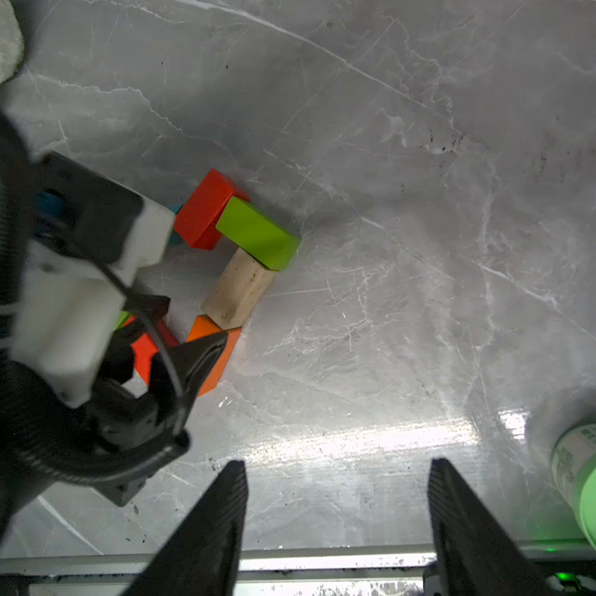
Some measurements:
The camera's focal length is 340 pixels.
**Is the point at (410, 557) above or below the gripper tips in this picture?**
The point at (410, 557) appears below the gripper tips in the picture.

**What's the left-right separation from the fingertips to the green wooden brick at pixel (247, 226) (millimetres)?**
63 mm to the left, more or less.

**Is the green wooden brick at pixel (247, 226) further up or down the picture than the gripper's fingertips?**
In the picture, the green wooden brick at pixel (247, 226) appears further up.

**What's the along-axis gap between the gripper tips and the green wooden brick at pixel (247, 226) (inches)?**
8.0 in in the pointing direction.

